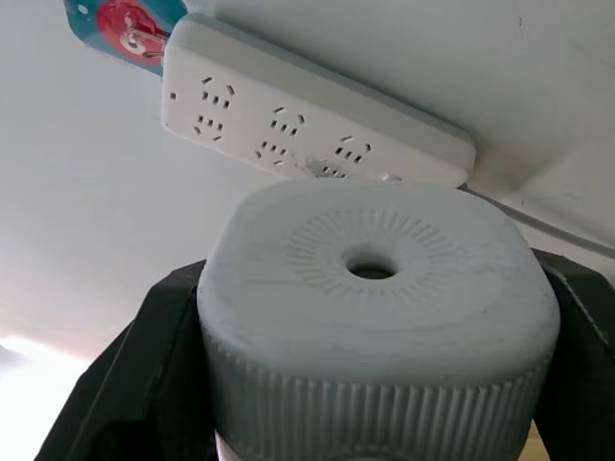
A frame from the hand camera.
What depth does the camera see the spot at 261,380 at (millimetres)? 65 millimeters.
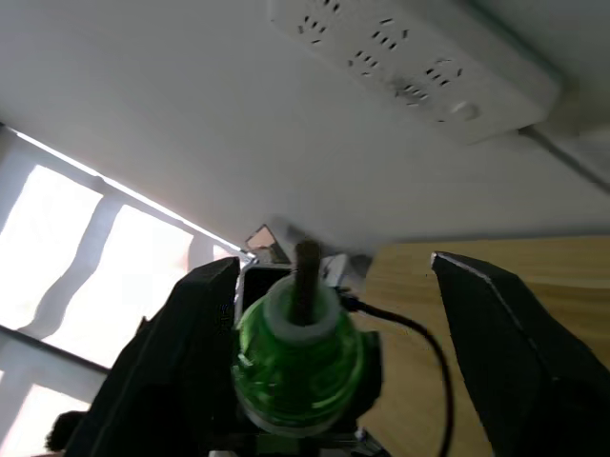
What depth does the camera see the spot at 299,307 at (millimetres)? 91 millimeters.
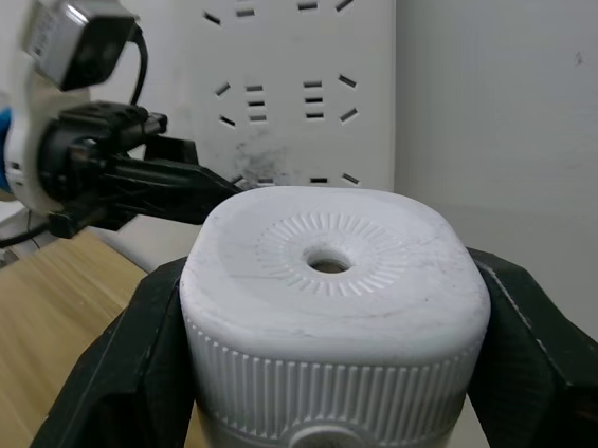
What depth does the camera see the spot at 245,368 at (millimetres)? 63 millimeters.
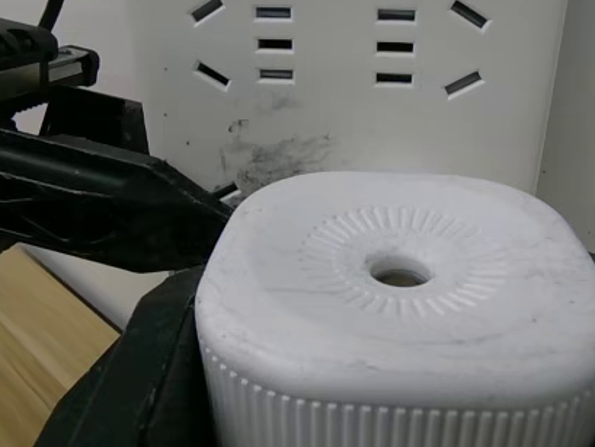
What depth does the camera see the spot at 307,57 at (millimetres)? 107 millimeters.
